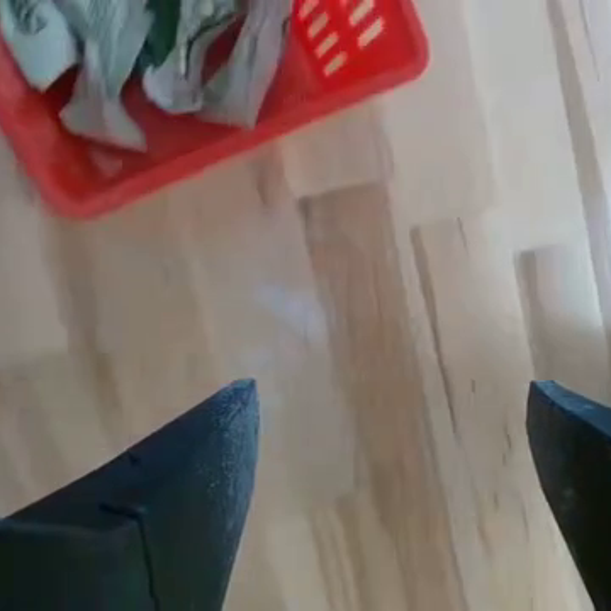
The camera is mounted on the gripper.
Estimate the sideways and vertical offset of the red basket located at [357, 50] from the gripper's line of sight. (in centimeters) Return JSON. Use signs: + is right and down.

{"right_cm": -0.8, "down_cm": -7.2}

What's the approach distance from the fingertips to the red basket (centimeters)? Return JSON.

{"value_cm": 10.4}

